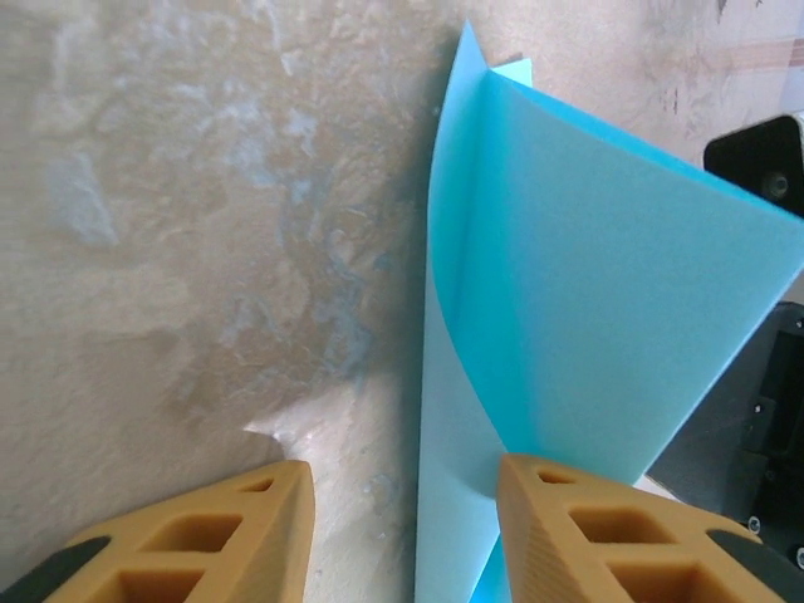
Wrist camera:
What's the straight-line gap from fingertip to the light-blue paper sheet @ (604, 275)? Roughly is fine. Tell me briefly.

The distance separating the light-blue paper sheet @ (604, 275) from the fingertips is 0.05 m.

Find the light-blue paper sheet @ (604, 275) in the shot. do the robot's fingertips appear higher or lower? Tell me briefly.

In the shot, the robot's fingertips appear lower than the light-blue paper sheet @ (604, 275).

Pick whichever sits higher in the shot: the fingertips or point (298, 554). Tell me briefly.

The fingertips are higher in the shot.

